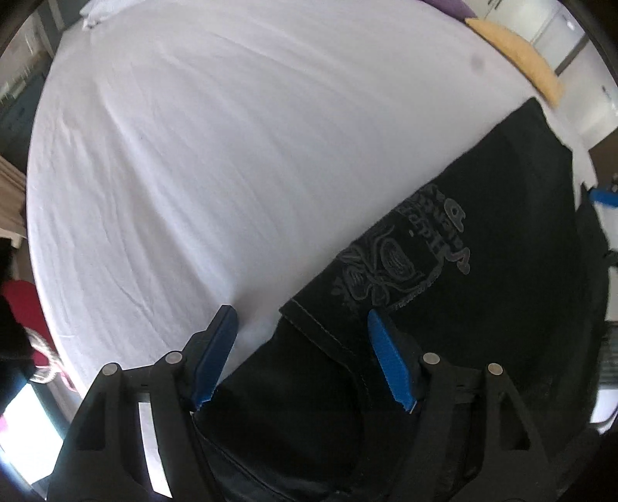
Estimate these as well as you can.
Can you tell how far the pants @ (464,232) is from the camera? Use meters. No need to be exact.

0.17 m

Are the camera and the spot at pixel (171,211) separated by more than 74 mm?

yep

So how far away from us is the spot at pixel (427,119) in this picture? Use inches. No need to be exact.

8 in

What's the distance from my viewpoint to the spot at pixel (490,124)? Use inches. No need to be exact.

8 in

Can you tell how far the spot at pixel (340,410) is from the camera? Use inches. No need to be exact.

5 in

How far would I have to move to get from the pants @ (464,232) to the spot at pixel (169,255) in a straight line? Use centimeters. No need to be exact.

23 cm

